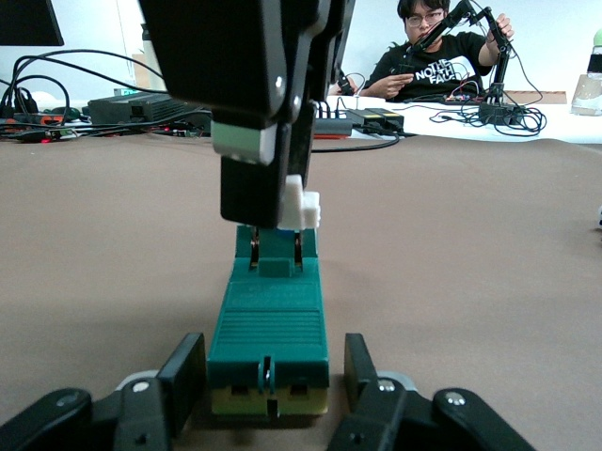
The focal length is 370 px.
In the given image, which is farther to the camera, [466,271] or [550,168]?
[550,168]

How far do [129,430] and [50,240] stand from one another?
0.24 meters

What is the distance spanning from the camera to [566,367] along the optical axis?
16.1 centimetres

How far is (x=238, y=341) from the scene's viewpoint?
0.441 ft

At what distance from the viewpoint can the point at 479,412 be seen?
100 millimetres

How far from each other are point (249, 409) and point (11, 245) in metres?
0.24

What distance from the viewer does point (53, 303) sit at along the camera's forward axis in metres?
0.20

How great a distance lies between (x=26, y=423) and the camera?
0.307 feet

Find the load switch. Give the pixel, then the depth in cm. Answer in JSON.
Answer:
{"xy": [270, 325], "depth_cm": 14.2}

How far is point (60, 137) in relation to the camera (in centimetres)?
60.6

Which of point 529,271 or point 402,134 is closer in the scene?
point 529,271

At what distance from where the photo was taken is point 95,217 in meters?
0.31

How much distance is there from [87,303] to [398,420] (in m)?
0.18

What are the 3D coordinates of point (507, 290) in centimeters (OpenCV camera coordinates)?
(12.1, 3.6, 21.5)

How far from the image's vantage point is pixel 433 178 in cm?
41.8

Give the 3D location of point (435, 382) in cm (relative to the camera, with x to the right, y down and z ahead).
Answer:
(5.6, 6.5, 15.3)

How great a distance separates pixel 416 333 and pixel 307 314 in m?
0.07

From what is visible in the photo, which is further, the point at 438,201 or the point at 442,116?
the point at 442,116
